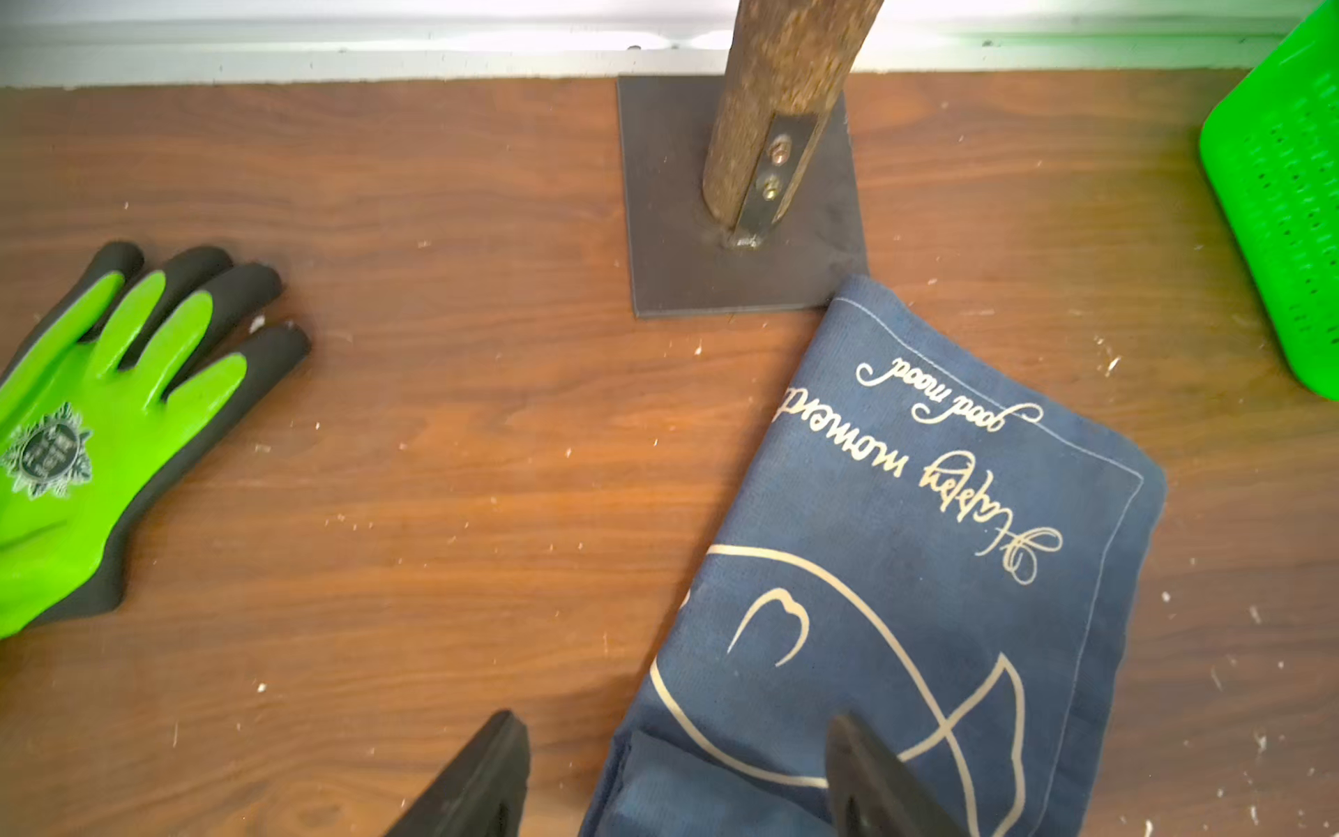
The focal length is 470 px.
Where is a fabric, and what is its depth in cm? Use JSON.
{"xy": [913, 585], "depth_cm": 25.0}
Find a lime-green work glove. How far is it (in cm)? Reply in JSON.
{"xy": [123, 405], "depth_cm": 22.3}
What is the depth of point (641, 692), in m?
0.231
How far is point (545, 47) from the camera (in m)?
0.297
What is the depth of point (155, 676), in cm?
22.5
